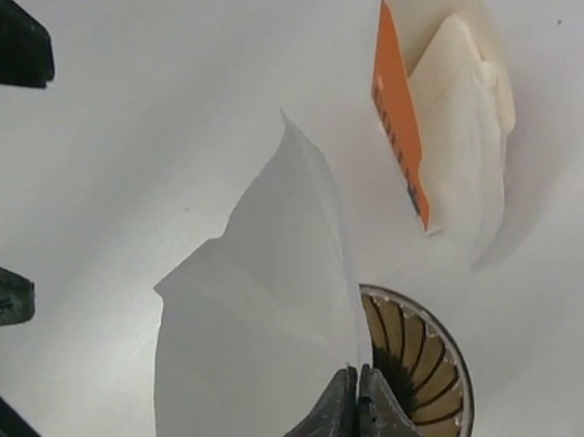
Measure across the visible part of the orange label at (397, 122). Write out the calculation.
Actual size ≈ 13.7 cm
Edges: (378, 27), (414, 207)
Apparent size = sqrt((414 - 378)^2 + (207 - 27)^2) = 184 px
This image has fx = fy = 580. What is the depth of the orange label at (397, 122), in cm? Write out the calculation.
Distance = focal length * actual size / apparent size = 580 * 13.7 / 184 = 43.2 cm
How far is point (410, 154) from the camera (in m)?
0.413
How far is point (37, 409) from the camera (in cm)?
47.4
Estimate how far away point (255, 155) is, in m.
0.485
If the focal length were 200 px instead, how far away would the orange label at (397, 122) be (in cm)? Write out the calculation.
Distance = focal length * actual size / apparent size = 200 * 13.7 / 184 = 14.9 cm
